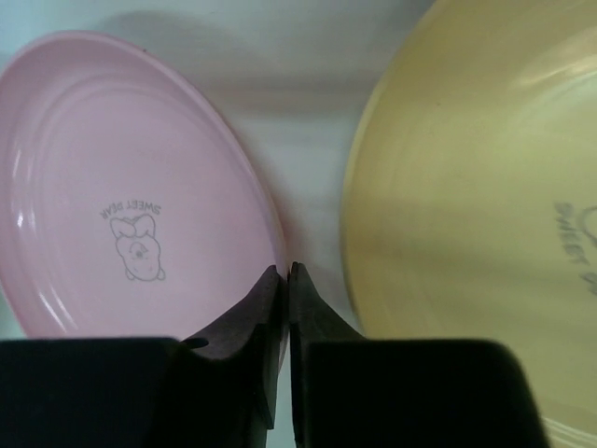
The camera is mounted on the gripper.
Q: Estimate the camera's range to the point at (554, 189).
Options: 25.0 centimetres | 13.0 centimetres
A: 13.0 centimetres
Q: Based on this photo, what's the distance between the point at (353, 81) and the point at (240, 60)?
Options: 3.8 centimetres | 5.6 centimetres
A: 5.6 centimetres
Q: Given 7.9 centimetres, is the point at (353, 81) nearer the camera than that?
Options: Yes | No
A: No
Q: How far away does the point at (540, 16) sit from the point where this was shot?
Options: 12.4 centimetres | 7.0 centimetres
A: 12.4 centimetres
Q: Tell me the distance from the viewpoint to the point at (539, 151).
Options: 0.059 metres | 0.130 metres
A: 0.130 metres
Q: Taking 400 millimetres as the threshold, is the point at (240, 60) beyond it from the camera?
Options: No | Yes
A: No
